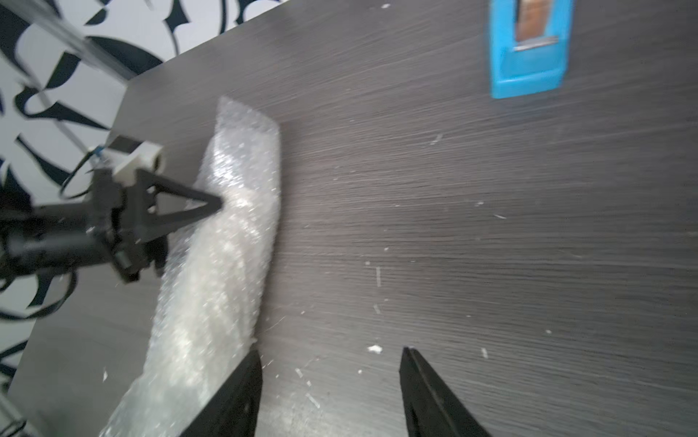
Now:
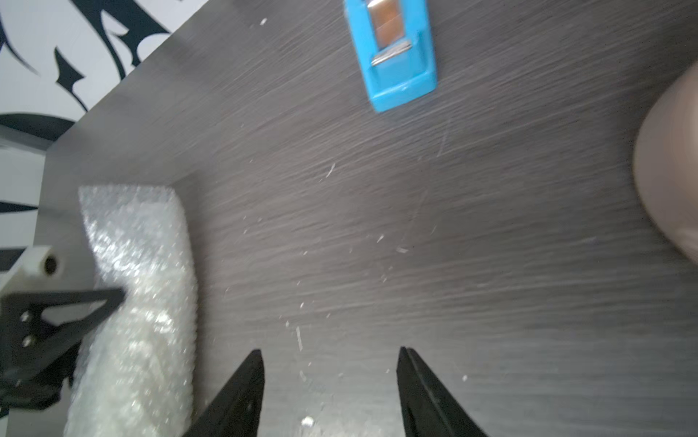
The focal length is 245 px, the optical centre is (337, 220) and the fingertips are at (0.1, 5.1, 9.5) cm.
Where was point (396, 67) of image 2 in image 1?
[531, 59]
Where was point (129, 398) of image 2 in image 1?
[218, 287]
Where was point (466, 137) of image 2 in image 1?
[582, 132]
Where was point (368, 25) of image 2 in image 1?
[511, 19]
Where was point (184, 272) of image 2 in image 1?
[275, 199]
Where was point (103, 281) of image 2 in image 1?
[209, 185]
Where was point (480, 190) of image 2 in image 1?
[590, 178]
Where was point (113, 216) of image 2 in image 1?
[237, 130]
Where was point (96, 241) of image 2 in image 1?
[220, 146]
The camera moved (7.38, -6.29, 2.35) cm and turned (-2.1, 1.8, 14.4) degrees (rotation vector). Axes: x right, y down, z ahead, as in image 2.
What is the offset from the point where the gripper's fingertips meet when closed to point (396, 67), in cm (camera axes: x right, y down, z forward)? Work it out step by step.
Same point in image 1: (531, 59)
Lens distortion: small
With the camera's turn undone = (531, 59) rotated by (2.1, -1.8, -14.4) degrees = (477, 7)
Disparity in x = 477 − 396 = 81 px
Pixels from centre = 477 − 337 = 140 px
Depth = (focal length × move right − pixels from centre × move ahead) ÷ disparity = (245 × 7.38 − 140 × 2.35) ÷ 81 = (1808.1 − 329) ÷ 81 = 1479.1 ÷ 81 = 18.3 cm
Right of the camera ≈ 4.5 cm
Down from the camera ≈ -10.7 cm
Offset = (right, down, depth) − fingertips = (4.5, -10.7, 18.3) − (0.1, 5.1, 9.5) = (4.4, -15.8, 8.8) cm
Between the fingers? no
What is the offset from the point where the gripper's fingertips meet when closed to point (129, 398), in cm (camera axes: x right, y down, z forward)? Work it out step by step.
Same point in image 1: (218, 287)
Lens distortion: small
With the camera's turn undone = (218, 287) rotated by (2.1, -1.8, -14.4) degrees = (229, 307)
Disparity in x = 229 − 129 = 100 px
Pixels from centre = 229 − 337 = -108 px
Depth = (focal length × move right − pixels from centre × move ahead) ÷ disparity = (245 × 7.38 − (-108) × 2.35) ÷ 100 = (1808.1 − (-253.8)) ÷ 100 = 2061.9 ÷ 100 = 20.6 cm
Right of the camera ≈ -17.6 cm
Down from the camera ≈ 14.0 cm
Offset = (right, down, depth) − fingertips = (-17.6, 14.0, 20.6) − (0.1, 5.1, 9.5) = (-17.7, 8.9, 11.1) cm
Between the fingers? no
